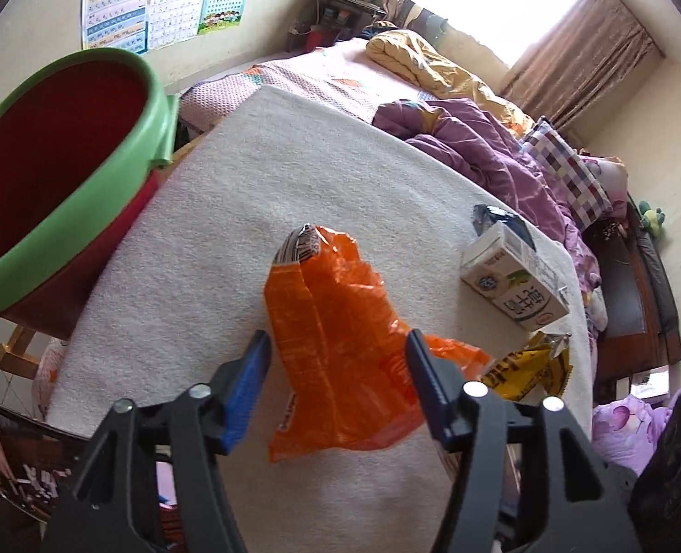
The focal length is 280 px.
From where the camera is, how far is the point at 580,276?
825 millimetres

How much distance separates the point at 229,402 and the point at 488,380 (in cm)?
18.7

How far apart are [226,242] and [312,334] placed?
0.301ft

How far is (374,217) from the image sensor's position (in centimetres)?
22.4

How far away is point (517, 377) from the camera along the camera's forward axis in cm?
17.3

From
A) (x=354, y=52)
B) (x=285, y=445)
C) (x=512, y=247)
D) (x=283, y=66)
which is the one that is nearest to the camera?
(x=285, y=445)

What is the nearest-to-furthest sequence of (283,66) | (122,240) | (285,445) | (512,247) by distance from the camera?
(285,445) → (122,240) → (512,247) → (283,66)

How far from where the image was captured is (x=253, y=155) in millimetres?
207

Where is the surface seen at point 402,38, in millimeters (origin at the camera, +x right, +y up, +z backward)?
(387, 1456, -1240)

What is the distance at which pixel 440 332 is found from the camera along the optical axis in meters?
0.200

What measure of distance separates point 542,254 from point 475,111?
3.253ft

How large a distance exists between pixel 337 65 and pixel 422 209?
1.288 meters

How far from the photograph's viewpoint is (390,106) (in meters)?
0.827

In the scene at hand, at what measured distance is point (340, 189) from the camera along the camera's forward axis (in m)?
0.224

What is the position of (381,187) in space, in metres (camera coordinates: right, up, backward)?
(0.037, 0.080, -0.244)

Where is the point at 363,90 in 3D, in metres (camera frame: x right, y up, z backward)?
(0.101, 0.808, -1.035)

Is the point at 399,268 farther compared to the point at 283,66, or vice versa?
the point at 283,66

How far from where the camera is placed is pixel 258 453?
0.408 feet

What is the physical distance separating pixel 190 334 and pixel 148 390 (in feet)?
0.136

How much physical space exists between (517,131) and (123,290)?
1.962 metres

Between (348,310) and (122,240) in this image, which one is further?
(122,240)

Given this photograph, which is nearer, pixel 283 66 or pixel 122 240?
pixel 122 240

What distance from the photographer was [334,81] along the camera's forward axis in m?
0.989
